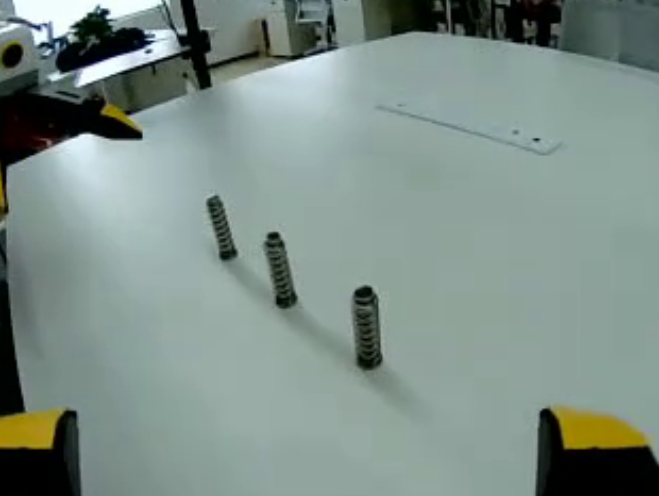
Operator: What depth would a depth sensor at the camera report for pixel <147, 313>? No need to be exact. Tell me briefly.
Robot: 34 centimeters, roughly.
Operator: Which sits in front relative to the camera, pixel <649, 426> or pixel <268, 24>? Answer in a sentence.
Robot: Pixel <649, 426> is in front.
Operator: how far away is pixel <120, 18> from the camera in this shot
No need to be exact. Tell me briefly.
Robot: About 383 centimeters.
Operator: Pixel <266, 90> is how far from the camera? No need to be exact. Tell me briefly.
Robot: Somewhere near 85 centimeters.
